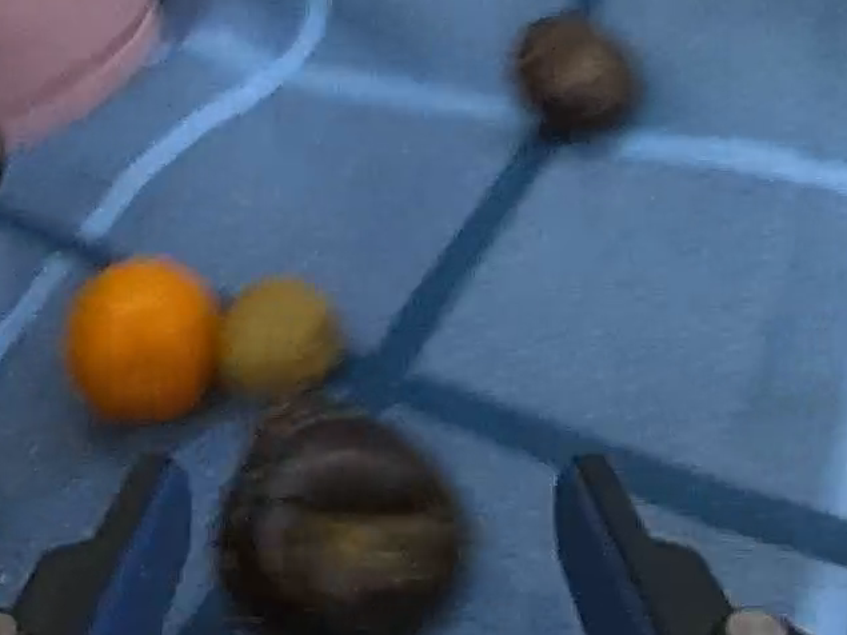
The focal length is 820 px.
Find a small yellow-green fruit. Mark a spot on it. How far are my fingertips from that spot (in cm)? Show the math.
Where the fingertips would meet: pixel (371, 493), depth ≈ 12.9 cm
Small yellow-green fruit: pixel (276, 339), depth ≈ 16.4 cm
Forward = object depth − fingertip depth = 16.4 − 12.9 = 3.5 cm
Right of the fingertips ≈ -1.9 cm
Down from the fingertips ≈ -2.2 cm
Straight-line distance = √(forward² + right² + down²) = √(3.5² + (-1.9)² + (-2.2)²) = 4.5 cm
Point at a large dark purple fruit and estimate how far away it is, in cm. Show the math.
Location: (343, 546)
Opposite edges: (231, 484), (455, 589)
Span in pixels = √((455 − 231)² + (589 − 484)²) = 247 px
Actual span ≈ 4.0 cm
Distance = focal length × actual span ÷ span in pixels = 820 × 4.0 ÷ 247 = 13.3 cm
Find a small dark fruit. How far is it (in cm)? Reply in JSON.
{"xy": [570, 76], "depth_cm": 21.6}
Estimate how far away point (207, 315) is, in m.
0.172
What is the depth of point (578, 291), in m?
0.185
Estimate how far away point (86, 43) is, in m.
0.289
